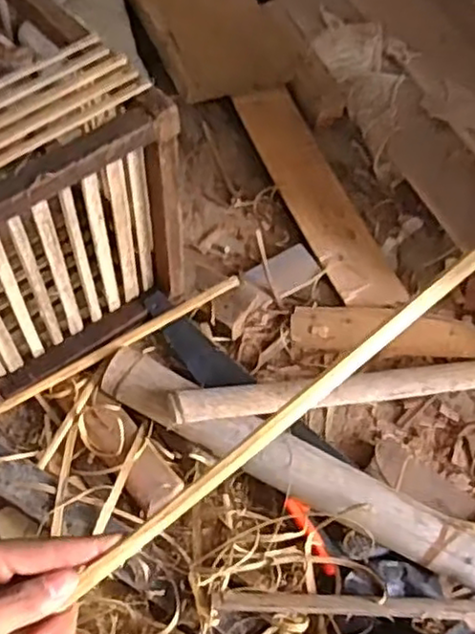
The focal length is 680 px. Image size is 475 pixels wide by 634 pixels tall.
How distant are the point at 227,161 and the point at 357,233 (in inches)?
9.07

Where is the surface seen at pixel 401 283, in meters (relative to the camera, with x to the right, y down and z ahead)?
(0.227, -0.039, 1.019)

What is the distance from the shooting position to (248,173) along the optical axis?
109.5 cm

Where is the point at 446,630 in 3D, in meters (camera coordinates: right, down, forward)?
(0.219, 0.330, 0.698)

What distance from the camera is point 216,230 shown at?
1040mm

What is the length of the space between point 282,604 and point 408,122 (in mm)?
746

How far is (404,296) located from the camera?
39.28 inches

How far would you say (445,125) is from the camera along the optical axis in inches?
43.96

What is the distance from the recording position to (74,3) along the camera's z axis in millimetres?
1169

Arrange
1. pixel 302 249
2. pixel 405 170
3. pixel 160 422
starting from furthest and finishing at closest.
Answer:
pixel 405 170
pixel 302 249
pixel 160 422

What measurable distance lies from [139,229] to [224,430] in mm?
252

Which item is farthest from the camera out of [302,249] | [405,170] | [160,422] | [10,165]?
[405,170]

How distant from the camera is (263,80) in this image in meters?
1.155

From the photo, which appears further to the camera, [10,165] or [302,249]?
[302,249]

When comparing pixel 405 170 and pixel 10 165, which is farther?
pixel 405 170

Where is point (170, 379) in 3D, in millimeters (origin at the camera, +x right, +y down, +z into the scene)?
(-84, 79, 836)

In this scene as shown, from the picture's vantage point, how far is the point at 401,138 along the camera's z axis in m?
1.120

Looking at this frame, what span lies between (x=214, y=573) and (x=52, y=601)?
422mm

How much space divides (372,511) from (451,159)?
1.897ft

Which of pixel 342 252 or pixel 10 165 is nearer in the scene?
pixel 10 165

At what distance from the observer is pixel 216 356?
85.9cm

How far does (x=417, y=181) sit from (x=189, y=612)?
2.380 feet

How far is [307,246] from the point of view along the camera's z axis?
39.87 inches
